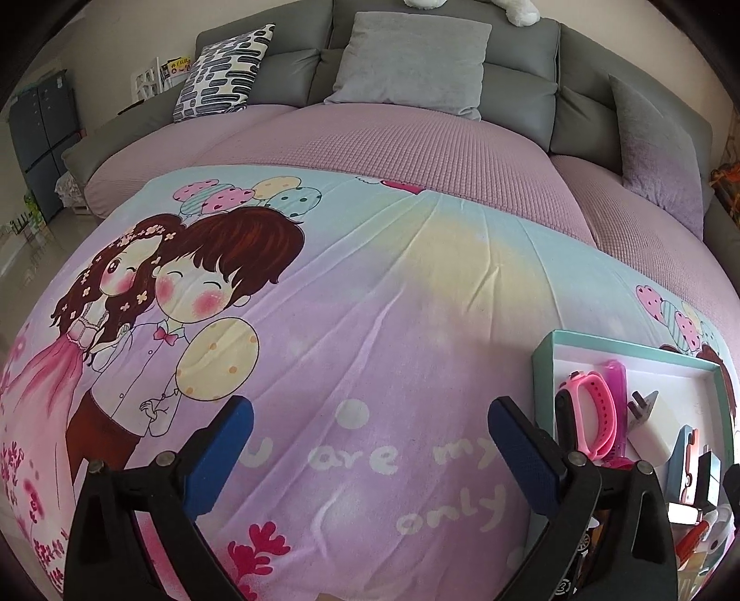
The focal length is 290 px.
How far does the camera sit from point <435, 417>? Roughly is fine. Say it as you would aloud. Fifteen centimetres
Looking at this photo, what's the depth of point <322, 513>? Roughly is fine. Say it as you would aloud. Twelve centimetres
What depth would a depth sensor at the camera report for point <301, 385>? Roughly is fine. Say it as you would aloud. Sixteen centimetres
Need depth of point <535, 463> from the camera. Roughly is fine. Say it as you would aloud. Seven centimetres
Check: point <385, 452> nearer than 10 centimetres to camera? No
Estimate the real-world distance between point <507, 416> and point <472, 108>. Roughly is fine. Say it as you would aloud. Seventy-four centimetres
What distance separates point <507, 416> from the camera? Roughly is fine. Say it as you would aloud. Nine centimetres
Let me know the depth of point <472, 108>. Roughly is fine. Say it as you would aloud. Fifty-three centimetres
